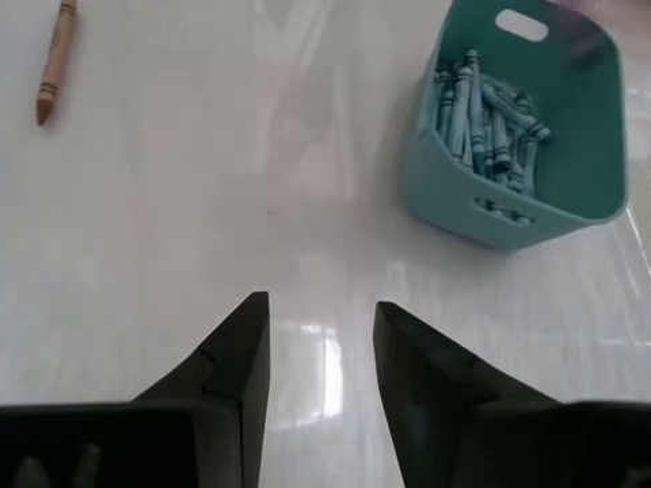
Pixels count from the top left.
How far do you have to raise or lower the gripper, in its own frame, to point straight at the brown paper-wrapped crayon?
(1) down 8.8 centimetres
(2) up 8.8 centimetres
2
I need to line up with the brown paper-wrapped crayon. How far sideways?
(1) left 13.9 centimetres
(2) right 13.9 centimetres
1
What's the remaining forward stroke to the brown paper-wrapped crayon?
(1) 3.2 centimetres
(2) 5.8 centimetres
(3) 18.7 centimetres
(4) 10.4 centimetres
3
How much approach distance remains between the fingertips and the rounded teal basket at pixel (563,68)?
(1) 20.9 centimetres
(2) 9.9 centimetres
1
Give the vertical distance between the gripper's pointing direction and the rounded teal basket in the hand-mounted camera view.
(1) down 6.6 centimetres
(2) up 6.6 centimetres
2
